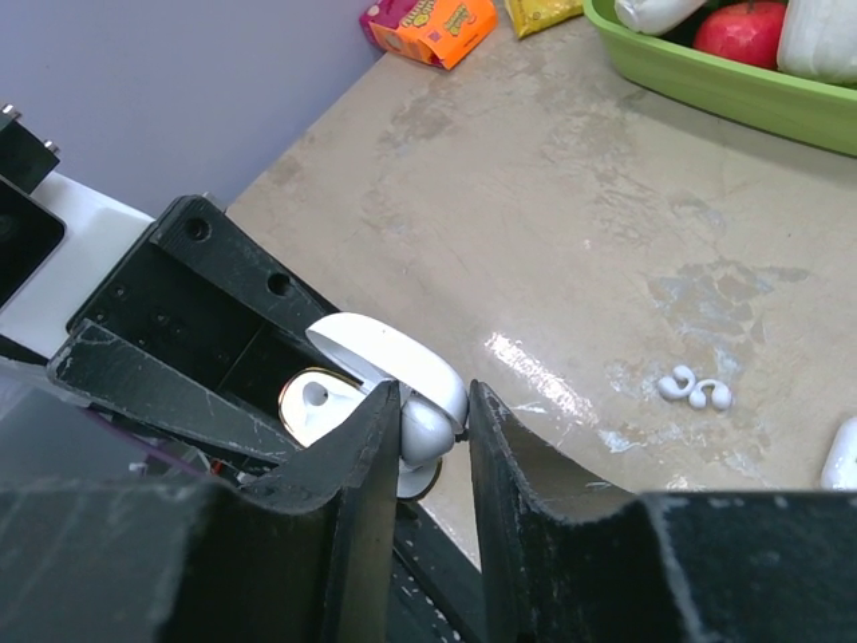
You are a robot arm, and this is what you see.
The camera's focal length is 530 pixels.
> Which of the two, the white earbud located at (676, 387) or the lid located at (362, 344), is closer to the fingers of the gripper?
The lid.
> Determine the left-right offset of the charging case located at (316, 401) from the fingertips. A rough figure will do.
0.04 m left.
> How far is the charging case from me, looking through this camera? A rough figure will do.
About 0.16 m.
